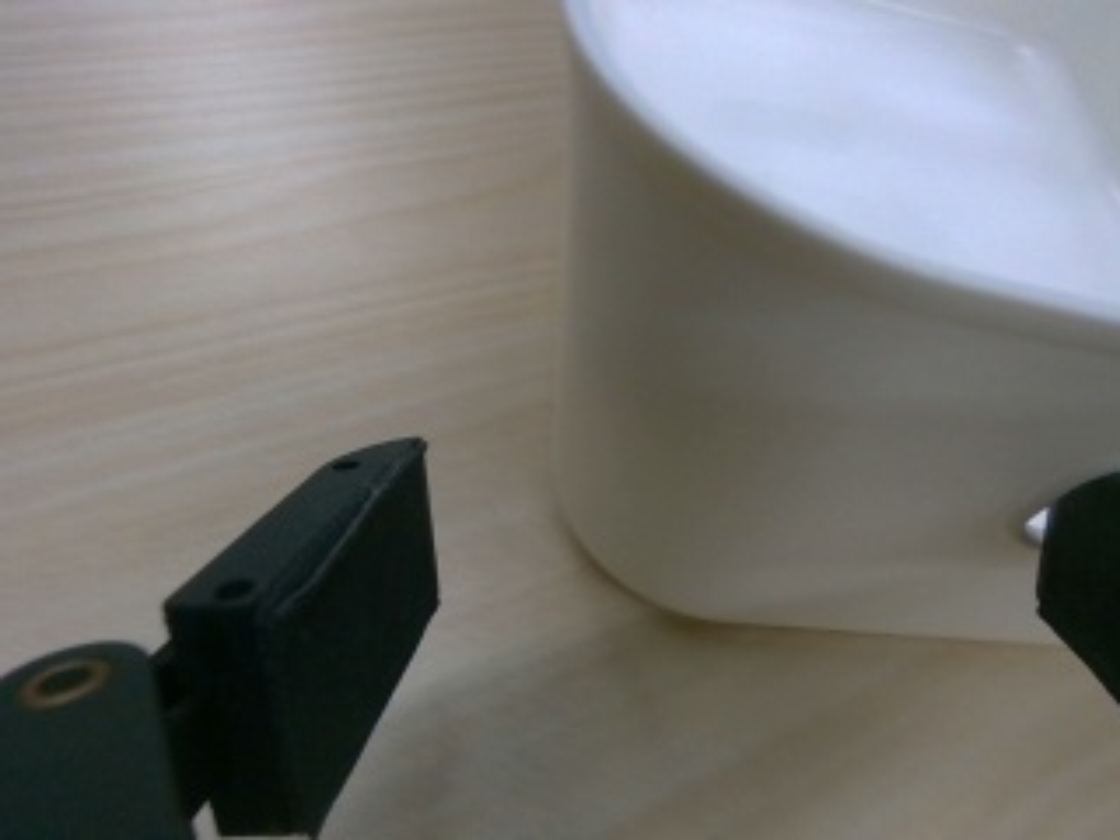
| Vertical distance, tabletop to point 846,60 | 0mm |
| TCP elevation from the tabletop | 41mm |
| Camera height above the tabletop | 132mm |
